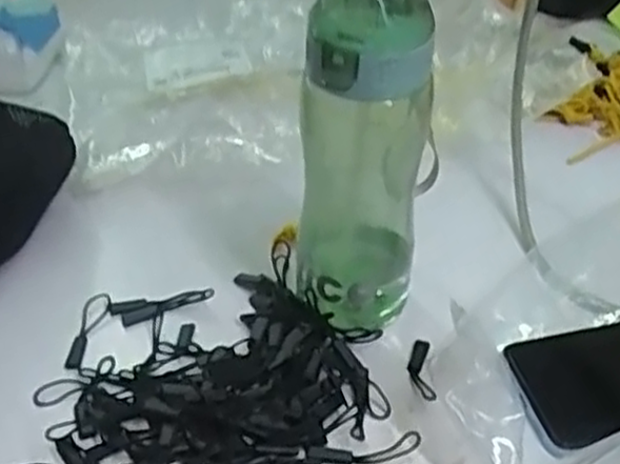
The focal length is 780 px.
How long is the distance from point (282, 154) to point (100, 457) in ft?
1.031

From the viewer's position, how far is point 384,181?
49.1 centimetres

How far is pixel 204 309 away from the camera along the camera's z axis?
0.498 meters

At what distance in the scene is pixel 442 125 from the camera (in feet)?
2.097

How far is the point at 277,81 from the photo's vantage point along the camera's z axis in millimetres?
719

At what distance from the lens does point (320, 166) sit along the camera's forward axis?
1.522 feet

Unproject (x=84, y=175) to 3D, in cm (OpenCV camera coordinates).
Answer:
(-17.2, -4.3, 59.0)

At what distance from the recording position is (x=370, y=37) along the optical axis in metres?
0.393

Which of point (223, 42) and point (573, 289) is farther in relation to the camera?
point (223, 42)

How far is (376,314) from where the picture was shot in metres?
0.491

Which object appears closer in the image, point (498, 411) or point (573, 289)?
point (498, 411)

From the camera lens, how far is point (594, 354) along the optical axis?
485 mm

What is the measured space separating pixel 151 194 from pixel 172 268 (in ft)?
0.205

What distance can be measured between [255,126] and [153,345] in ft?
0.728

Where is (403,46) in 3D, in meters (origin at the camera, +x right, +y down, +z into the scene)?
(0.046, -0.092, 0.391)

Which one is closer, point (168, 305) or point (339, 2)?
point (339, 2)

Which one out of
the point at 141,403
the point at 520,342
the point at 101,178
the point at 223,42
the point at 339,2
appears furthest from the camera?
the point at 223,42

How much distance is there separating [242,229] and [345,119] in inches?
8.57

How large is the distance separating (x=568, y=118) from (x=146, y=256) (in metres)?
0.385

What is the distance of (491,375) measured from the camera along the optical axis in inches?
15.97

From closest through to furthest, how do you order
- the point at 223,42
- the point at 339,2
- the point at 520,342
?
the point at 339,2 < the point at 520,342 < the point at 223,42

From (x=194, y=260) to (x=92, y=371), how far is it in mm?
181

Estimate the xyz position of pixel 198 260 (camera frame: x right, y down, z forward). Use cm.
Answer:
(-9.0, 2.3, 62.8)
